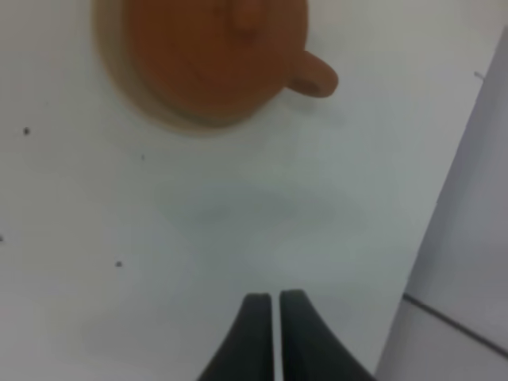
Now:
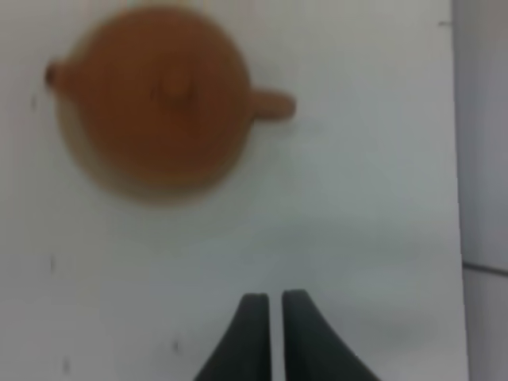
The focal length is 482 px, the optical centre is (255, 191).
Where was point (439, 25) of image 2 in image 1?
[474, 74]
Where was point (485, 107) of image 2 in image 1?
[483, 165]
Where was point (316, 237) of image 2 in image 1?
[291, 221]
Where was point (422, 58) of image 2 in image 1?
[449, 97]
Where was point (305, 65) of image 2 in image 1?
[350, 55]
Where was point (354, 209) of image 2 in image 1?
[335, 209]
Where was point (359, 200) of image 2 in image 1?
[342, 202]
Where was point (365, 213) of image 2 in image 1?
[342, 217]
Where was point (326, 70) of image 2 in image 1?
[365, 68]
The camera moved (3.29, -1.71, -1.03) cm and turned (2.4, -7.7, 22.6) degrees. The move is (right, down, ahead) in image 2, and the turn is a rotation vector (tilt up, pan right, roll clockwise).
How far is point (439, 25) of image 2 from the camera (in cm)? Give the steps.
Same point in image 1: (474, 74)
Lens distortion: small
Without the rotation = (474, 74) rotated by (-2.4, 7.7, -22.6) degrees = (489, -4)
Disparity in x = 489 - 439 = 50 px
Pixels from centre = 489 - 255 = 234 px
Depth = (focal length * move right - pixels from centre * move ahead) / disparity = (482 * 3.29 - 234 * (-1.03)) / 50 = (1585.78 - (-241.02)) / 50 = 1826.8 / 50 = 36.5 cm
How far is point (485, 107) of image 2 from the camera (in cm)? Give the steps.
Same point in image 1: (483, 165)
Lens distortion: small
Without the rotation = (483, 165) rotated by (-2.4, 7.7, -22.6) degrees = (539, 79)
Disparity in x = 539 - 485 = 54 px
Pixels from centre = 539 - 255 = 284 px
Depth = (focal length * move right - pixels from centre * move ahead) / disparity = (482 * 3.29 - 284 * (-1.03)) / 54 = (1585.78 - (-292.52)) / 54 = 1878.3 / 54 = 34.8 cm
